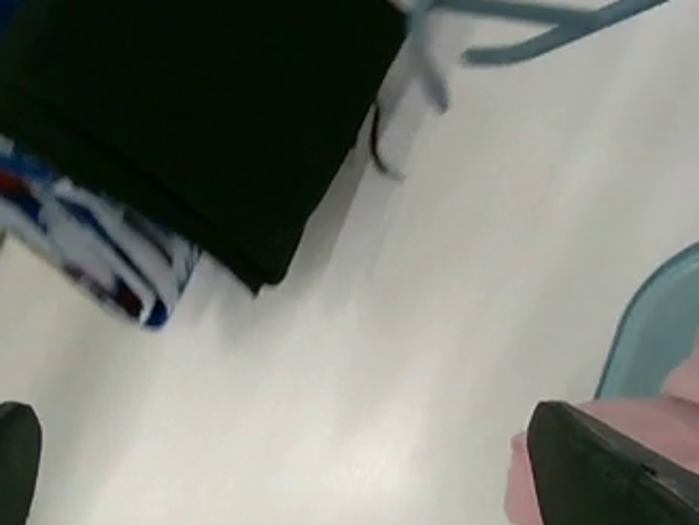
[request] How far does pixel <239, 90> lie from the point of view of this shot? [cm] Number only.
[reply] 57.0
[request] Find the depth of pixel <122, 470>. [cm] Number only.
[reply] 75.2
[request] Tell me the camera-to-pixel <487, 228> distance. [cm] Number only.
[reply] 64.7
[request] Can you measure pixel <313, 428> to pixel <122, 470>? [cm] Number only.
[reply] 21.2
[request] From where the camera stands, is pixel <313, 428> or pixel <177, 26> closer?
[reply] pixel <177, 26>
